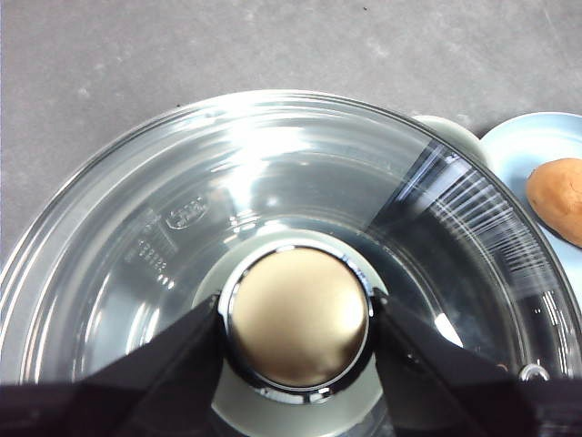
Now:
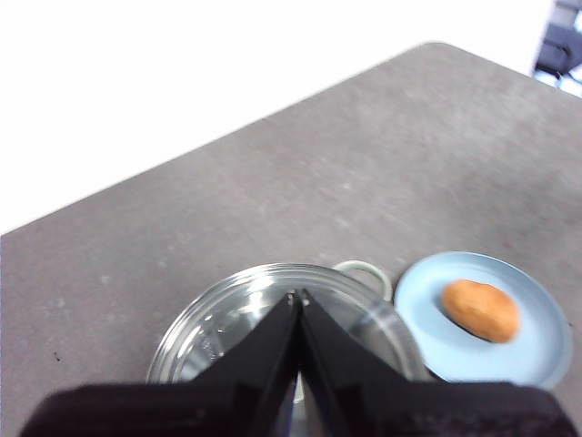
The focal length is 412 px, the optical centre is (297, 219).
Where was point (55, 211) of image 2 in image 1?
out of view
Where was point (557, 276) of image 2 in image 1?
out of view
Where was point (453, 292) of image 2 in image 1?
[555, 178]
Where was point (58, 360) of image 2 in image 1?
out of view
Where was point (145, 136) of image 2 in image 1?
out of view
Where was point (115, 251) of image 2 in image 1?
[8, 65]
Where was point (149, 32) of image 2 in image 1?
out of view
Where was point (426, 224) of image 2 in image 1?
[507, 63]
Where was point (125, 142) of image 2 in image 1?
out of view
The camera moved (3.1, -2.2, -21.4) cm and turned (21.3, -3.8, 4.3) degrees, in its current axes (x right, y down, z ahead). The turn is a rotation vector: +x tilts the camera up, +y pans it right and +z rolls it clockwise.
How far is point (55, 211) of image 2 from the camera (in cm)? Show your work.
Same point in image 1: out of view, so can't triangulate
Depth by eye: about 71.8 cm
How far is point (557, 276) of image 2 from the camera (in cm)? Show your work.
Same point in image 1: out of view, so can't triangulate
Depth by eye: about 57.3 cm
